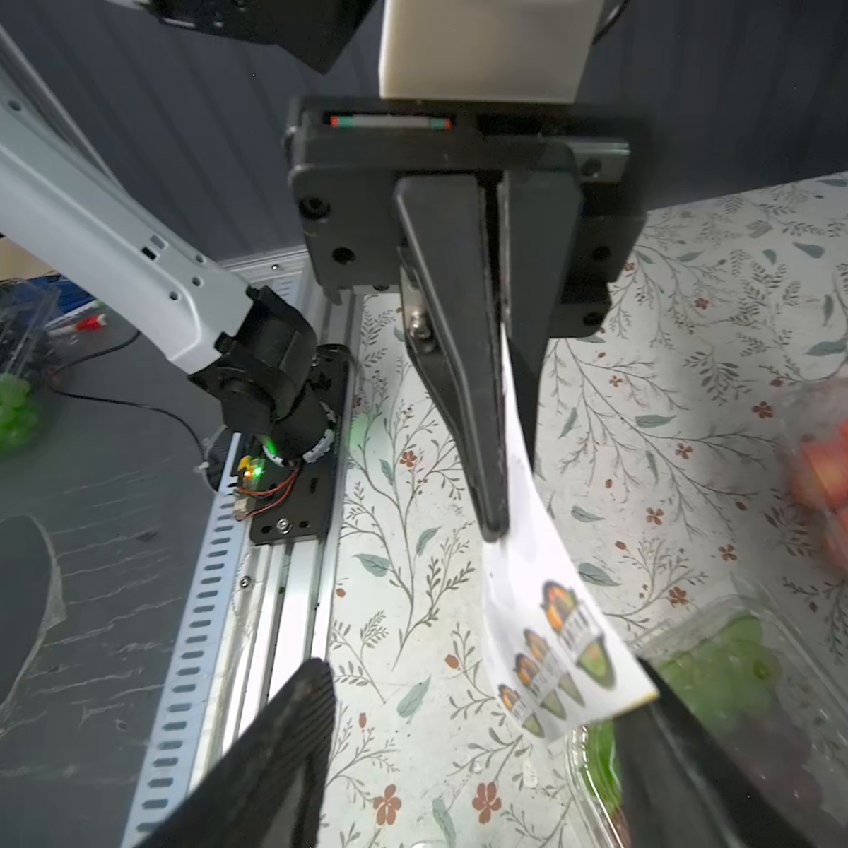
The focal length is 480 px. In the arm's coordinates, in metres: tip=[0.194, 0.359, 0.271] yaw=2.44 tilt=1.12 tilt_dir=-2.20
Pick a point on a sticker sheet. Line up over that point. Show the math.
Sticker sheet: pixel (562, 646)
Going straight down, the gripper lands at: (535, 771)
Gap right in the image ≈ 0.017 m
Gap up in the image ≈ 0.004 m
Image right, in the arm's axes = (cos(yaw), sin(yaw)) = (cos(2.44), sin(2.44)) = (-0.764, 0.645)
Image up, in the arm's axes = (-sin(yaw), cos(yaw)) = (-0.645, -0.764)
Move = gap right · image right + gap up · image up = 0.017 · (-0.764, 0.645) + 0.004 · (-0.645, -0.764) = (-0.016, 0.008) m
Goal = tip + move = (0.194, 0.359) + (-0.016, 0.008) = (0.178, 0.367) m
Distance to move = √((-0.016)² + 0.008²) = 0.018 m
Lined up before moving (within 0.02 m)? 0.018 < 0.02, so yes
